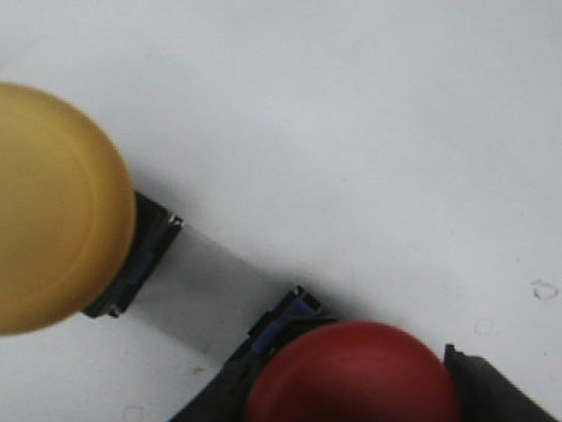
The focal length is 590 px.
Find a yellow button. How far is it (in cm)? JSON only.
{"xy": [51, 197], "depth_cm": 8.8}
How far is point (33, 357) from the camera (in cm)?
15.7
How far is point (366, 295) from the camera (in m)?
0.176
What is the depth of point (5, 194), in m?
0.086
